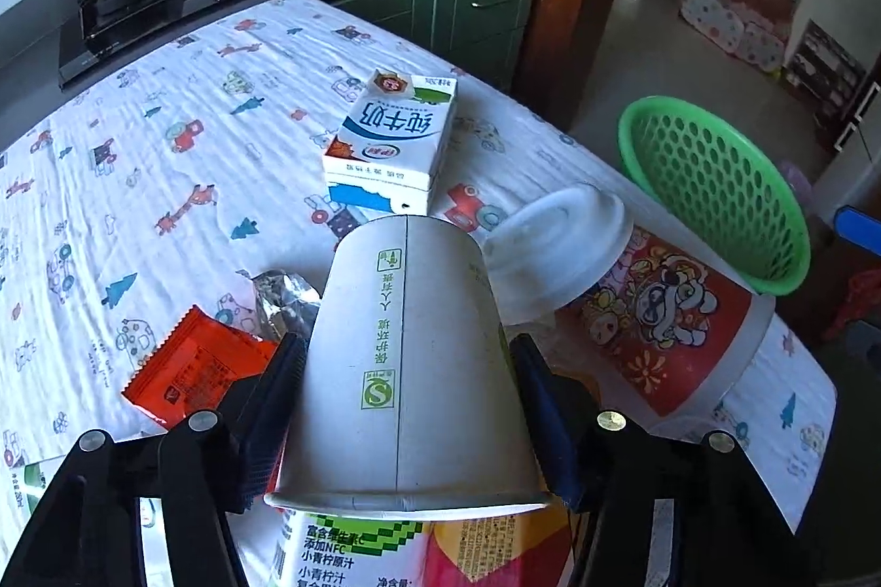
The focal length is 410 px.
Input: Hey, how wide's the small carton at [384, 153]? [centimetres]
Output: ~6.5 cm.
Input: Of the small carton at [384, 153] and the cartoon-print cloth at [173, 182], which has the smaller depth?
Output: The small carton.
